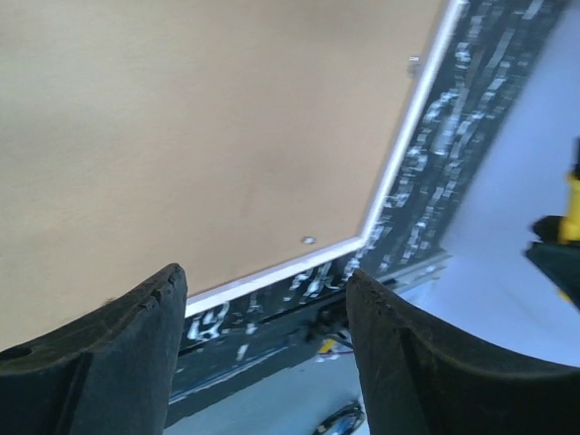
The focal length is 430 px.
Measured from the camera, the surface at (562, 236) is 22 cm away.
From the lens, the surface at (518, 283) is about 79 cm away.
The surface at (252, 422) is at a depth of 66 cm.
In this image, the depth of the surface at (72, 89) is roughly 21 cm.
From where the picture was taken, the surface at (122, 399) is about 8 cm away.
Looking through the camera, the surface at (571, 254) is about 22 cm away.
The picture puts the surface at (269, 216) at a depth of 38 cm.
